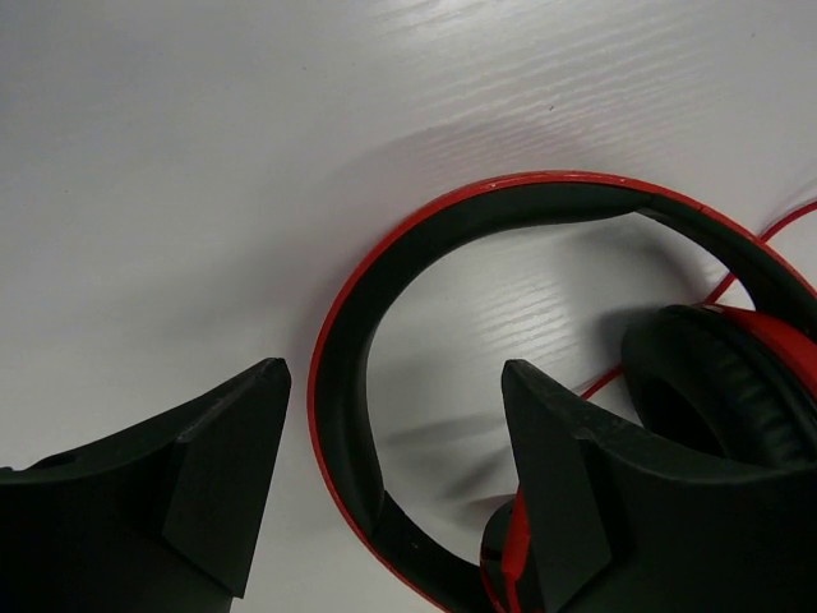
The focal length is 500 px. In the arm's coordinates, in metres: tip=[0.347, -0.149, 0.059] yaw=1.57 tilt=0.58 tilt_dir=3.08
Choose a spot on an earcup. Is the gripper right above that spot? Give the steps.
Earcup: at (710, 388)
Where the gripper would land: (392, 316)
Offset right in the picture ≈ 0.095 m
Offset up in the picture ≈ -0.007 m
Picture right, in the arm's axes = (cos(yaw), sin(yaw)) = (cos(1.57), sin(1.57)) = (0.001, 1.000)
Picture up, in the arm's axes = (-sin(yaw), cos(yaw)) = (-1.000, 0.001)
Move = offset right × picture right + offset up × picture up = 0.095 × (0.001, 1.000) + (-0.007) × (-1.000, 0.001) = (0.007, 0.095) m
Goal = tip + move = (0.347, -0.149) + (0.007, 0.095) = (0.354, -0.054) m
Distance to move = √(0.007² + 0.095²) = 0.095 m
Lined up (within 0.02 m)? 0.095 ≥ 0.02, so no
